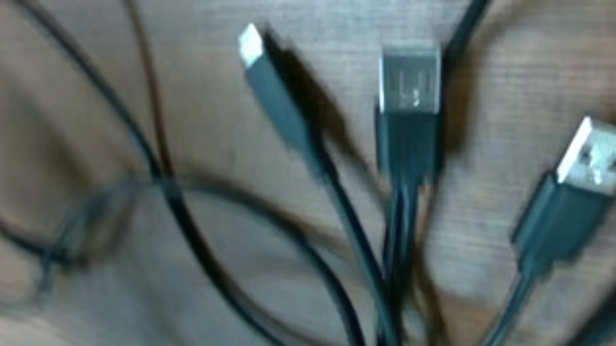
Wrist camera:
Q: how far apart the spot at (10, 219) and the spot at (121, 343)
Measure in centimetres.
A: roughly 7.0 cm
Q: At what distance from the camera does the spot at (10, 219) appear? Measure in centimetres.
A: roughly 27.2 cm
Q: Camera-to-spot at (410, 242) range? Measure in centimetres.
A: roughly 15.3 cm
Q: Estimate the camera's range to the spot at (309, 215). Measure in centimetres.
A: roughly 17.1 cm
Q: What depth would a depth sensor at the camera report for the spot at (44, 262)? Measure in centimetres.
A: roughly 26.8 cm
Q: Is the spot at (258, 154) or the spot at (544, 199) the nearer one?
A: the spot at (544, 199)
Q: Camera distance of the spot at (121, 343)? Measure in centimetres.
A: roughly 25.4 cm
